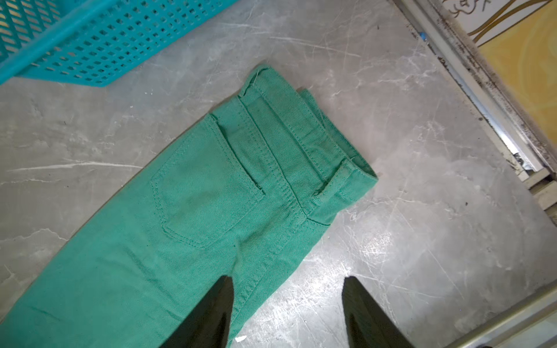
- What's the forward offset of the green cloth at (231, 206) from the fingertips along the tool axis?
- 151mm
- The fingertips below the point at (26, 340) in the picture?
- no
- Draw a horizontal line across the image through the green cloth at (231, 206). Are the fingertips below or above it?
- below
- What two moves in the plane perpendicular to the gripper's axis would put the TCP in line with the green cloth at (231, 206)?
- 68mm to the left and 62mm down
